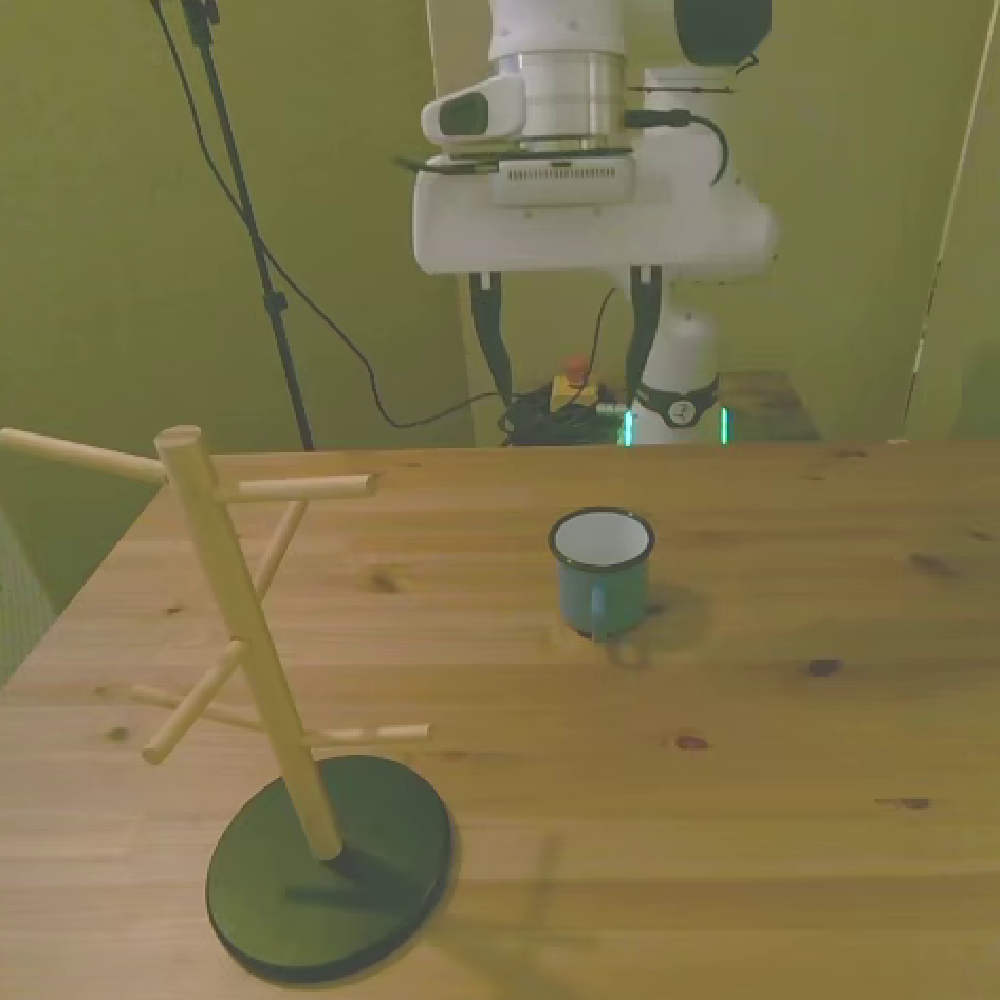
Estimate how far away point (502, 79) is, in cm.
49.7
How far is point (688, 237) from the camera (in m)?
0.539
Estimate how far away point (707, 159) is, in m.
0.524
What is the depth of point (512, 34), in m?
0.485
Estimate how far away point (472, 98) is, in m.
0.498
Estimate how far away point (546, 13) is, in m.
0.475
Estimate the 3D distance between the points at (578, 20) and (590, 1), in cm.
1.3
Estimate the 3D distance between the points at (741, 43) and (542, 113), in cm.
15.5
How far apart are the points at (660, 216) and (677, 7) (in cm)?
13.1
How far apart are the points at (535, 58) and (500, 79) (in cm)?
2.8
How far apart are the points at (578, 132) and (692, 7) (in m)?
0.121
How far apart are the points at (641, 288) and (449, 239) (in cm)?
13.1
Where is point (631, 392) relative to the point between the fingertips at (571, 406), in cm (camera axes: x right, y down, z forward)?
4.1, -0.9, -1.5
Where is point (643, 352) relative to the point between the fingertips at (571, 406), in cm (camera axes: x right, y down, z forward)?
4.9, -3.5, -2.5
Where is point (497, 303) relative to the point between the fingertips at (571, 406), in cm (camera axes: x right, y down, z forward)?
-5.1, -6.5, -3.7
